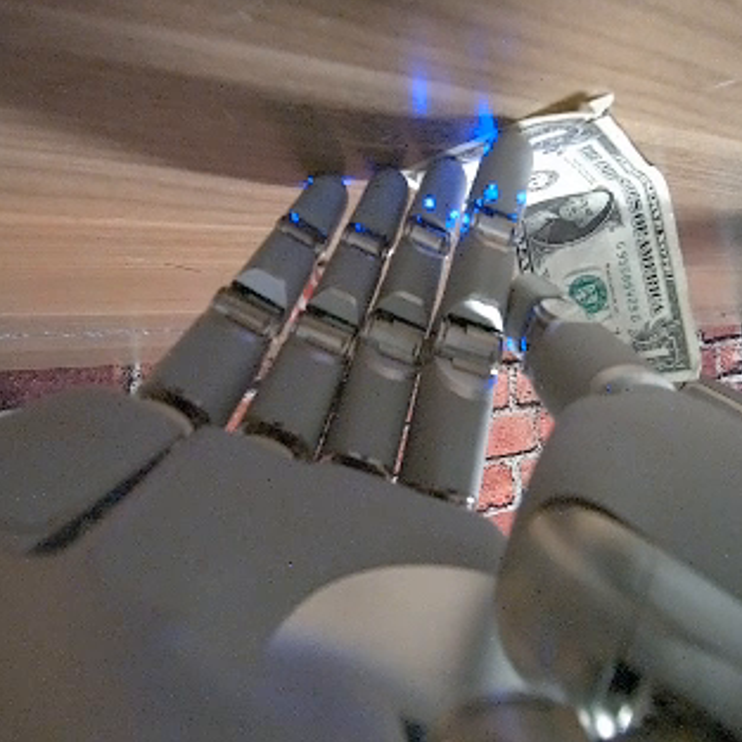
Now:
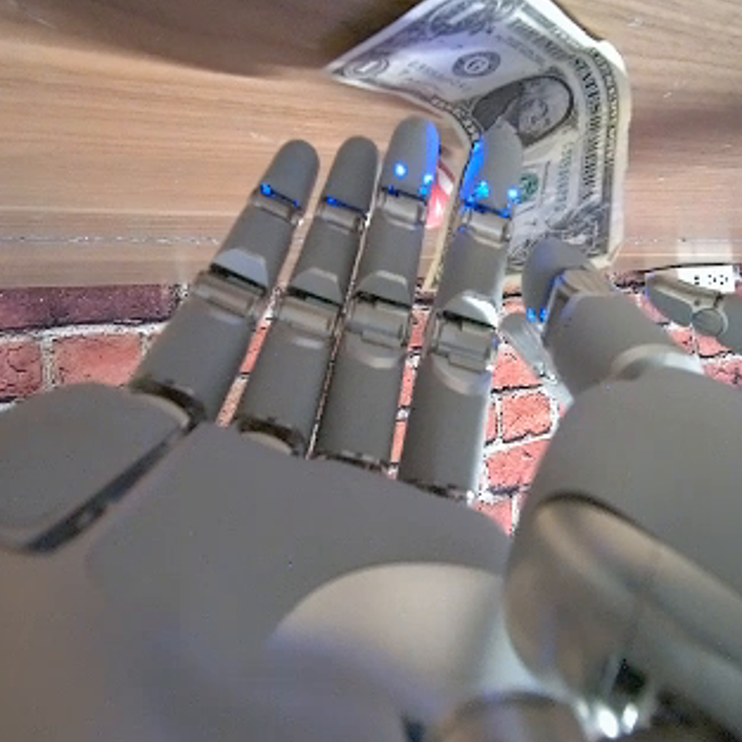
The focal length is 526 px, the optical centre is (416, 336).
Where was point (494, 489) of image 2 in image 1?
hidden
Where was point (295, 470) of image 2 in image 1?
on the gripper
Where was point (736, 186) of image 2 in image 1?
hidden
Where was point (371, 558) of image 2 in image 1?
on the gripper
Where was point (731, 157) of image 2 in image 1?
hidden
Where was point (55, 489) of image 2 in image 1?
on the gripper
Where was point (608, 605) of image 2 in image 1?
on the gripper
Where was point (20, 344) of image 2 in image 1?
out of view
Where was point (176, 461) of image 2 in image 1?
on the gripper
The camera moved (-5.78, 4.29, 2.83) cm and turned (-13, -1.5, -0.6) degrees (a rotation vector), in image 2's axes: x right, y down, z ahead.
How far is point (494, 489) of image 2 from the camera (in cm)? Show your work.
Same point in image 1: hidden, so can't triangulate
Depth by eye ~ 80.1 cm
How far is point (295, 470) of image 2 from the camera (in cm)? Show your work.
Same point in image 1: it moves with the camera, so can't triangulate
Depth by eye ~ 7.2 cm
